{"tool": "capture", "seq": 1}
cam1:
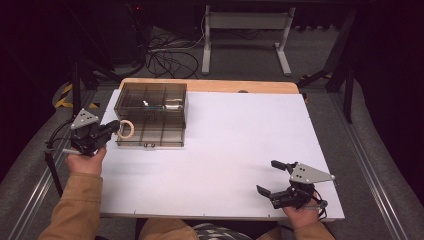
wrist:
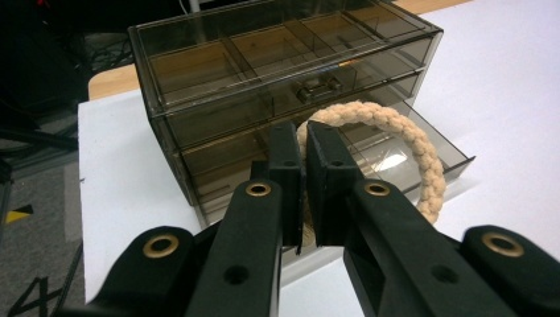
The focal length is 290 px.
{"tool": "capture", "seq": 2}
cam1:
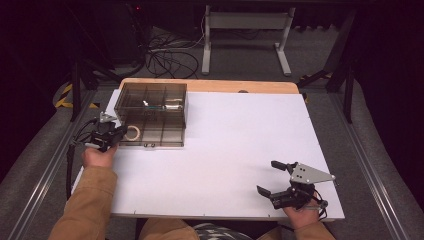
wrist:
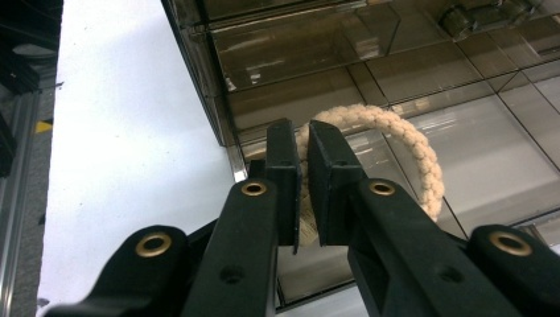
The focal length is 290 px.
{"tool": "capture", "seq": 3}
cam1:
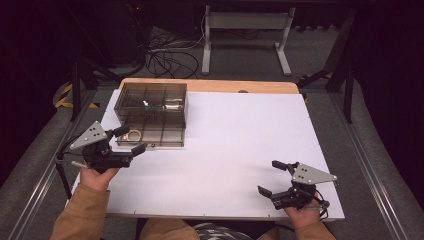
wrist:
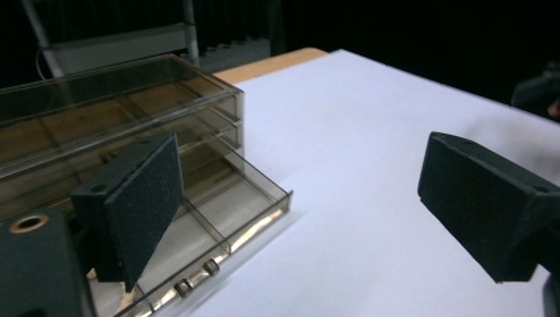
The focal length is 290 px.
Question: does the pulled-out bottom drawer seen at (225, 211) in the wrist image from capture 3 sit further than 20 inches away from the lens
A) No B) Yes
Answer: A)

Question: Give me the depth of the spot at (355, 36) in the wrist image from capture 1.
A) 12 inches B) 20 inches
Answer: A)

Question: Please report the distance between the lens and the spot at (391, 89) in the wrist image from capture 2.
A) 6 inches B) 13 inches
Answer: A)

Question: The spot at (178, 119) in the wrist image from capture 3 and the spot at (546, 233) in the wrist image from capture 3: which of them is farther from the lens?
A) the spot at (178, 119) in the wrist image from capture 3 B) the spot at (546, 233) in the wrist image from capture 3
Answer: A)

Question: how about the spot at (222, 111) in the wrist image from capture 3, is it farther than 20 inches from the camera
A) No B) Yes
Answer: A)

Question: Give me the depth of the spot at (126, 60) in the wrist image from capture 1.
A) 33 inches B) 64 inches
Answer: B)

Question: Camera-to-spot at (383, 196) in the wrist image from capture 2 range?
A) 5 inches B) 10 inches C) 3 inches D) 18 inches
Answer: C)

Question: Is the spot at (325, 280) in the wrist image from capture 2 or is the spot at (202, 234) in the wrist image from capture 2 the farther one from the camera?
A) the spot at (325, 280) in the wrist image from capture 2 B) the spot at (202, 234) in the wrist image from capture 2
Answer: A)

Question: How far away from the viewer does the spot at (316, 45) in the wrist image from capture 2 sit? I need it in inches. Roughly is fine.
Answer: 4 inches.

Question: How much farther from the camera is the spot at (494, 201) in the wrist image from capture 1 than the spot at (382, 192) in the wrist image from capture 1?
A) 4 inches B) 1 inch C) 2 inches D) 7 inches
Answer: D)

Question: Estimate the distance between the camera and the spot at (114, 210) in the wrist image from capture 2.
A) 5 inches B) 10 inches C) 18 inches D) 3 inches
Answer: A)

